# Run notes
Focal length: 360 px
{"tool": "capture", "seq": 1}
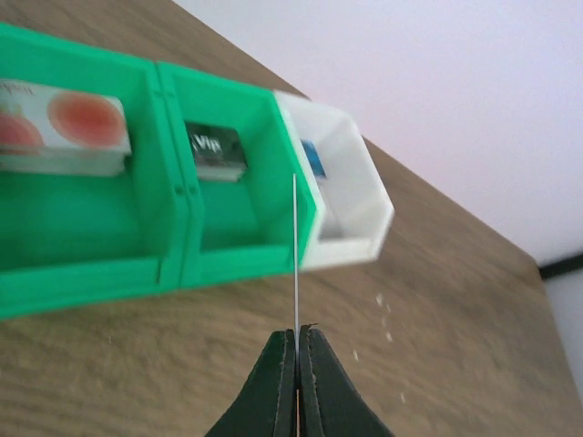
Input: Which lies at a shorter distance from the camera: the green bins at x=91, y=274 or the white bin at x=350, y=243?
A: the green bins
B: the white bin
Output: A
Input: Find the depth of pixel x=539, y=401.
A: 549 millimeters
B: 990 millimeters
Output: A
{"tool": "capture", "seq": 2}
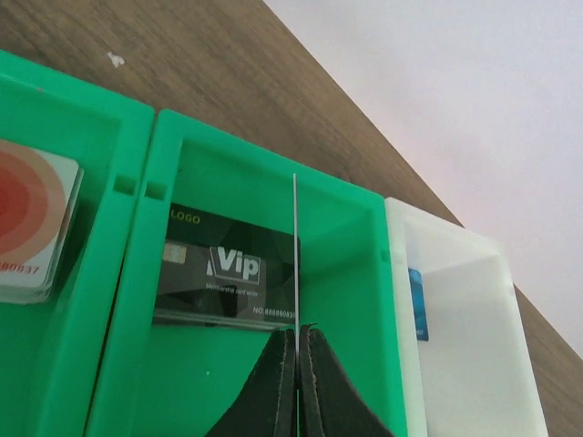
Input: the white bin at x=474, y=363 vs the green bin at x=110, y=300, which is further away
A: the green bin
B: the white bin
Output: B
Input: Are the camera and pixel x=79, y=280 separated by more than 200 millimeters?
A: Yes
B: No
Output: B
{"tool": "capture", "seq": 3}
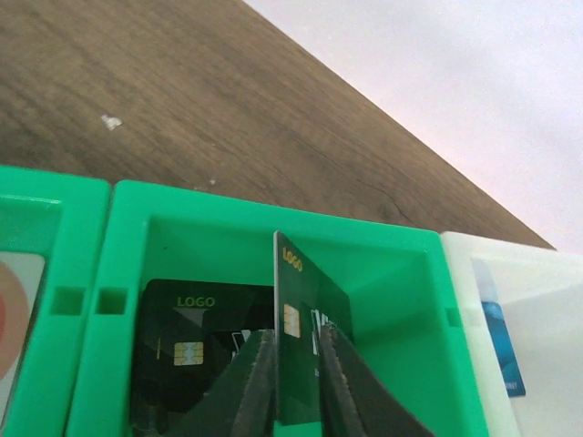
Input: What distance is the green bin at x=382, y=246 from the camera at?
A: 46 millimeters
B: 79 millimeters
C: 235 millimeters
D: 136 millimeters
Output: D
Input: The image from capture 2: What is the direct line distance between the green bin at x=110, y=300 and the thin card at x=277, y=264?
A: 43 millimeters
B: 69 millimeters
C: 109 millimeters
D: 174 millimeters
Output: C
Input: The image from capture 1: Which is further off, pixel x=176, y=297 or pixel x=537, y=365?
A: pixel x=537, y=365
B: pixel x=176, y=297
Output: A
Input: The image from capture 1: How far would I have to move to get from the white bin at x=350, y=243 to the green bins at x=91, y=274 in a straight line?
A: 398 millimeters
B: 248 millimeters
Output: B
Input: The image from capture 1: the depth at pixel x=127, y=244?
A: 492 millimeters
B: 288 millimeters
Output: B
